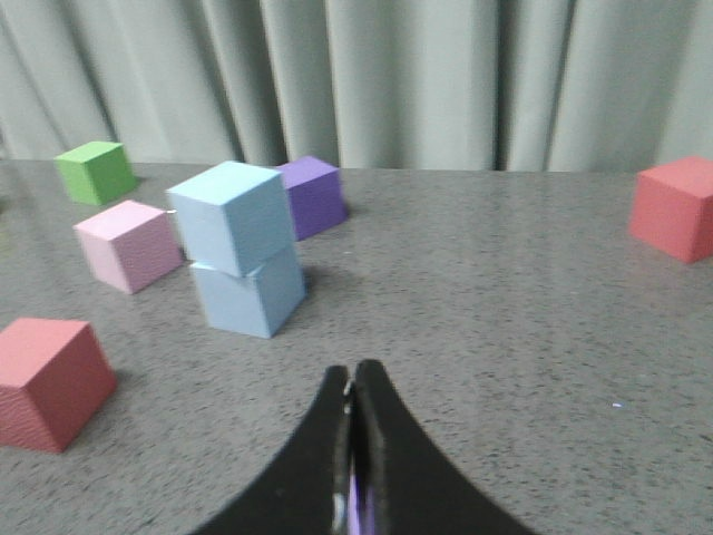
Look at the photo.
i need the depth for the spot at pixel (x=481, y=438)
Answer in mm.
Its depth is about 328 millimeters.

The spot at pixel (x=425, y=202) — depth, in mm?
Approximately 594 millimeters.

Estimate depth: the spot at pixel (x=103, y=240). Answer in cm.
Looks like 48.9 centimeters.

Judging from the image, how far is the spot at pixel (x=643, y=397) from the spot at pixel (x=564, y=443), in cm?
I'd say 6.3 centimeters.

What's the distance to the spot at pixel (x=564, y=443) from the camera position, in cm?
About 31.9 centimeters.

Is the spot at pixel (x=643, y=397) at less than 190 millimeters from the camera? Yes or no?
no

